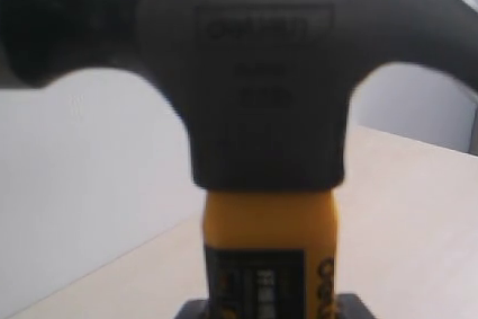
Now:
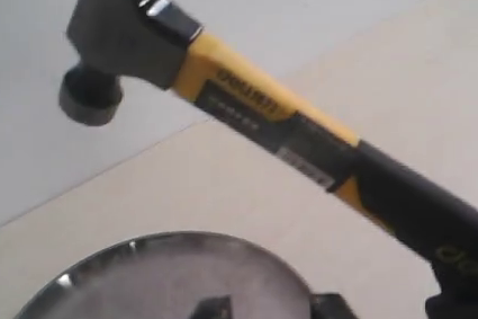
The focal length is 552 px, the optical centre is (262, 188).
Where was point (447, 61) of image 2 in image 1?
[356, 199]
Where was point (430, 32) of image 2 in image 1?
hidden
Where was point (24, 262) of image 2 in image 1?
out of view
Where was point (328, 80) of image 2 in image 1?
hidden
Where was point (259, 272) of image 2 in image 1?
out of view
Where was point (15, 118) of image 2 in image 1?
out of view
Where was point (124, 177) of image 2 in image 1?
out of view
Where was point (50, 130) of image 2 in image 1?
out of view
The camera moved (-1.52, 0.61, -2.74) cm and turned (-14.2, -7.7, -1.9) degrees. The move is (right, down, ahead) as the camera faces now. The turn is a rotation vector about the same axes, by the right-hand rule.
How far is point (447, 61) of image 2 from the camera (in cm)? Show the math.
Match in image 1: (356, 199)
Lens distortion: small
With the camera's turn undone = (356, 199) rotated by (14.2, 7.7, 1.9) degrees = (440, 62)
Parallax in x = 440 - 447 = -7 px, too small to triangulate
Estimated depth ~ 72.7 cm
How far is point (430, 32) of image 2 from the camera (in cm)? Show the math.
Match in image 1: hidden, so can't triangulate
Estimated depth ~ 79.1 cm
